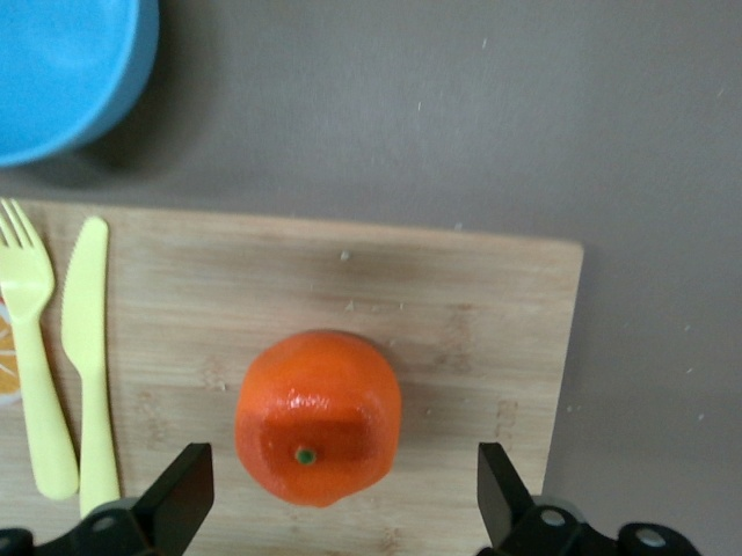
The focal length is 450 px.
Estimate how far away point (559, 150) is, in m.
0.219
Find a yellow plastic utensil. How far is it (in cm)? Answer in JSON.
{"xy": [27, 275], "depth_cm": 21.4}
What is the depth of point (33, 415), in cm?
22.8
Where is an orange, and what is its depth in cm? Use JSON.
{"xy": [318, 419], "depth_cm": 17.4}
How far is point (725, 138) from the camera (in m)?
0.218
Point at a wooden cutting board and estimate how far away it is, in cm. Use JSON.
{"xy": [467, 312], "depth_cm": 22.2}
